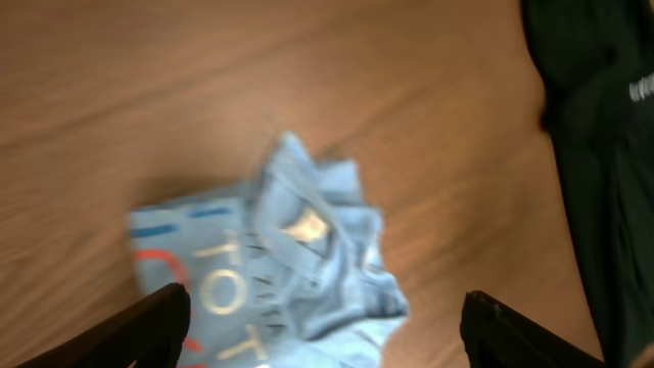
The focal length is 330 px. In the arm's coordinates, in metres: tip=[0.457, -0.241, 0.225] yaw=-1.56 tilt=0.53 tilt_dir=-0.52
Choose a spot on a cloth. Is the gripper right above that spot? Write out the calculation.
Cloth: at (267, 244)
Going straight down, the gripper lands at: (258, 218)
Error right in the picture ~ 0.008 m
Error up in the picture ~ -0.025 m
Picture right, in the arm's axes = (cos(yaw), sin(yaw)) = (cos(-1.56), sin(-1.56)) = (0.011, -1.000)
Picture up, in the arm's axes = (-sin(yaw), cos(yaw)) = (1.000, 0.011)
Move = error right * picture right + error up * picture up = 0.008 * (0.011, -1.000) + (-0.025) * (1.000, 0.011) = (-0.025, -0.008) m
New position = tip + move = (0.457, -0.241) + (-0.025, -0.008) = (0.432, -0.249) m
Length of the move = sqrt((-0.025)**2 + (-0.008)**2) = 0.026 m
Lined up (within 0.02 m)? 0.026 >= 0.02, so no
